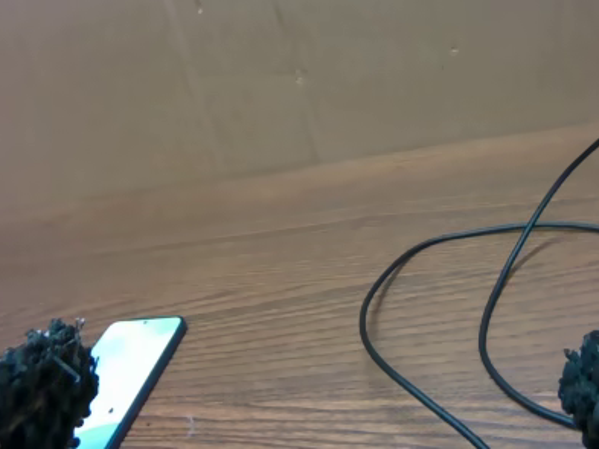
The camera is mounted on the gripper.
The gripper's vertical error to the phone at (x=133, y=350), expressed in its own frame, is 22cm down.
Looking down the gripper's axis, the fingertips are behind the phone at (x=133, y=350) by 22cm.
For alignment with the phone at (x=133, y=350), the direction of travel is left.
